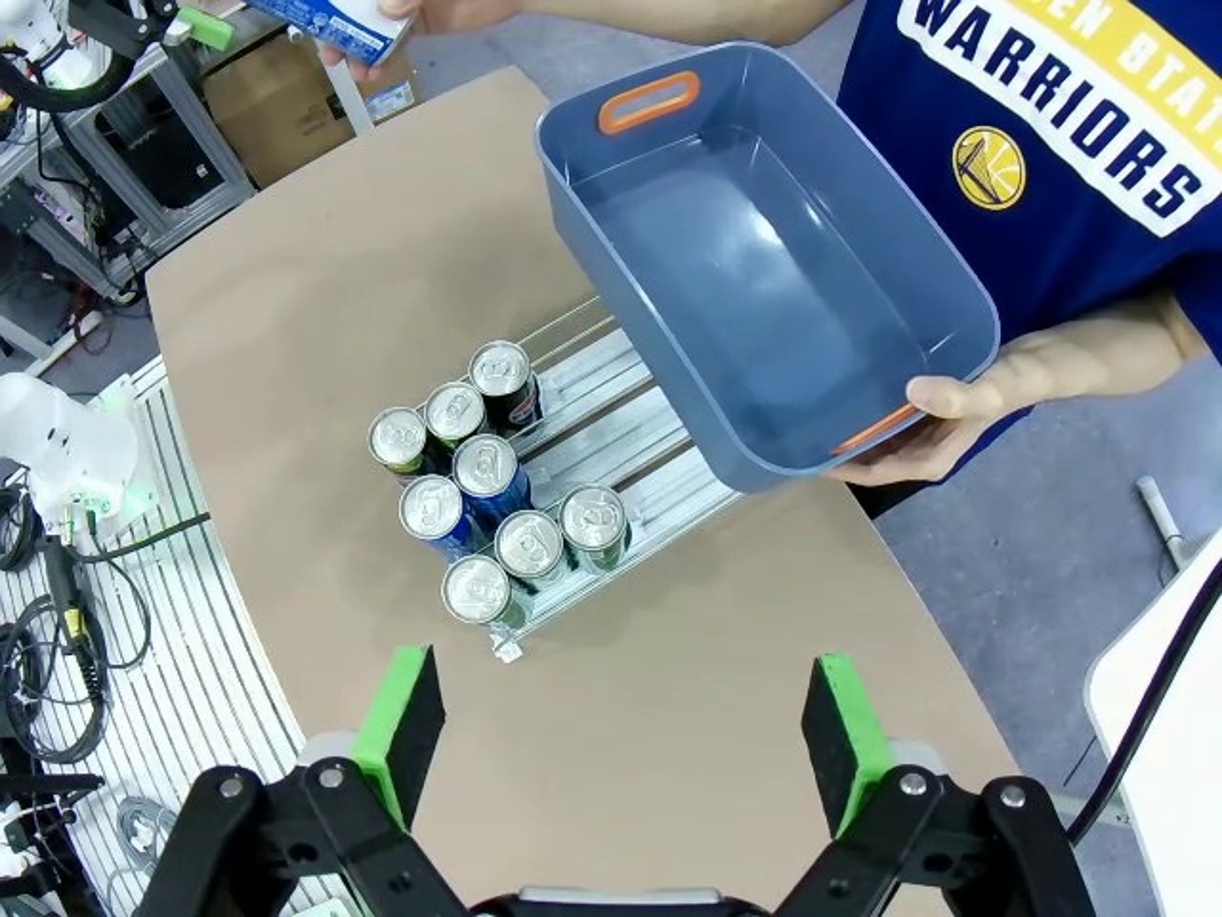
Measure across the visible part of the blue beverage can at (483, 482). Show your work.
Real size ≈ 4.9 cm
Endpoints: (465, 494), (519, 461)
Size in the image = √((519 − 465)² + (494 − 461)²) = 63 px
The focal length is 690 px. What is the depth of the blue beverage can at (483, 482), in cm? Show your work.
Depth = focal length × real size / size in the image = 690 × 4.9 / 63 = 53.7 cm
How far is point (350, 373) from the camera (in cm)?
71.6
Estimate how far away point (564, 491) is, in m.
0.665
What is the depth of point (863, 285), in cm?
45.3
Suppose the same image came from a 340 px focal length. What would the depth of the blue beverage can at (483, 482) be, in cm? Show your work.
Depth = focal length × real size / size in the image = 340 × 4.9 / 63 = 26.4 cm
